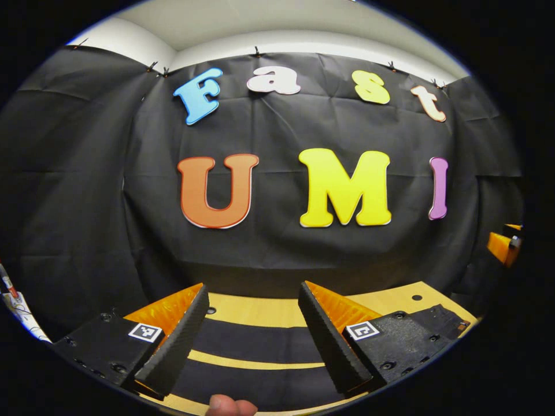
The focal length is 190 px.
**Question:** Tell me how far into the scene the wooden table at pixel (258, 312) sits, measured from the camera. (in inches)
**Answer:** 19.0in

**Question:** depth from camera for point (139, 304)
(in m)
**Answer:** 0.529m

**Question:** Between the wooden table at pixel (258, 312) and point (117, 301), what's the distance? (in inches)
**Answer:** 23.7in

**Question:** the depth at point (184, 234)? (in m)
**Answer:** 0.582m

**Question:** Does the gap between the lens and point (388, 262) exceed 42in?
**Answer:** No

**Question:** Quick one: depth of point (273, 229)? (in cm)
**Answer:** 58.4cm

